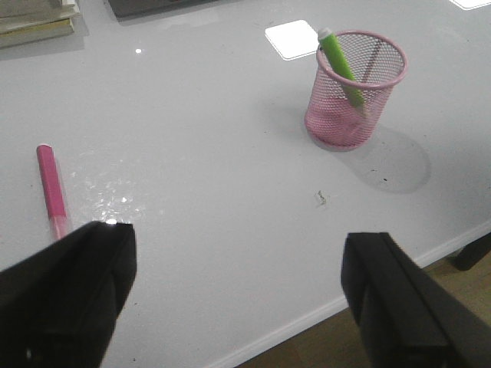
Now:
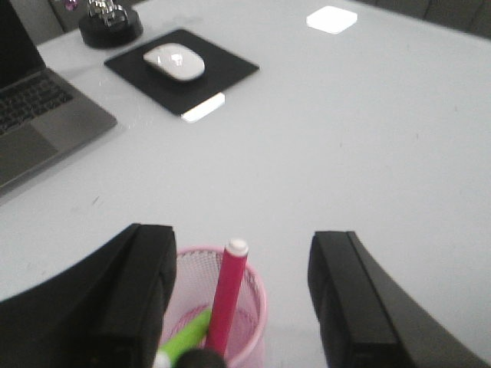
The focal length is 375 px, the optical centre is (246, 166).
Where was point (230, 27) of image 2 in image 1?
out of view
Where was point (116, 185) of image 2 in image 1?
[287, 18]
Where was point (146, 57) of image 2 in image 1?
out of view
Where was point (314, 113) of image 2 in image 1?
[454, 14]
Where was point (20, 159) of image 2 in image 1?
out of view
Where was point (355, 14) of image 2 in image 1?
out of view
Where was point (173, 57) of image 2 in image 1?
out of view
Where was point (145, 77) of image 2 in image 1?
out of view
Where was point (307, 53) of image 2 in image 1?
out of view
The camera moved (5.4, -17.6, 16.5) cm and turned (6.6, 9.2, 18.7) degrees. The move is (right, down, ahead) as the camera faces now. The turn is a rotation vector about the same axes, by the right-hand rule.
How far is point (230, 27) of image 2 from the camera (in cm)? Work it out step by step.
Match in image 1: out of view, so can't triangulate
Depth by eye ≈ 67.9 cm
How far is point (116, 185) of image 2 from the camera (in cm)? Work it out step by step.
Match in image 1: (287, 18)
Lens distortion: small
With the camera's turn undone = (287, 18) rotated by (-6.6, -9.2, -18.7) degrees = (186, 69)
Shift in y = 69 − 185 = -116 px
Pixels from centre = 69 − 166 = -97 px
Depth = (focal length × move down − pixels from centre × move ahead) / shift = (375 × (-17.6) − (-97) × 16.5) / (-116) = (-6600 − (-1600.5)) / (-116) = -4999.5 / (-116) = 43.1 cm
